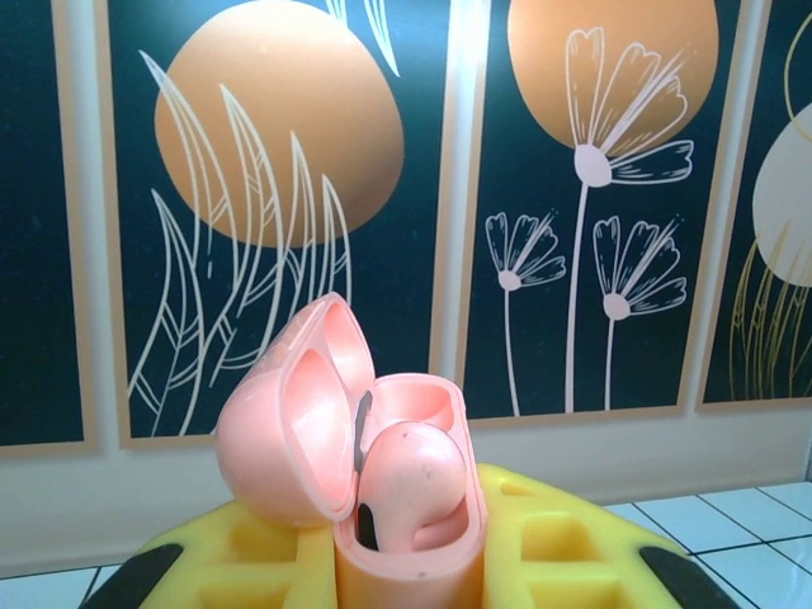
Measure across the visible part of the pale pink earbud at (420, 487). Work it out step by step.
Physical size ≈ 1.5 cm
Endpoints: (359, 487), (466, 487)
Apparent size = 466 - 359 = 107 px
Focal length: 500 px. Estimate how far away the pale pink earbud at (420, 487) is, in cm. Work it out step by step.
Distance = focal length * physical size / apparent size = 500 * 1.5 / 107 = 7.0 cm
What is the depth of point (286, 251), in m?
0.50
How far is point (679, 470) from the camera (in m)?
0.68
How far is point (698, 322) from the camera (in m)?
0.65
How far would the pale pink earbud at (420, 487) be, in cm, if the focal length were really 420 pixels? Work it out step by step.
Distance = focal length * physical size / apparent size = 420 * 1.5 / 107 = 5.9 cm
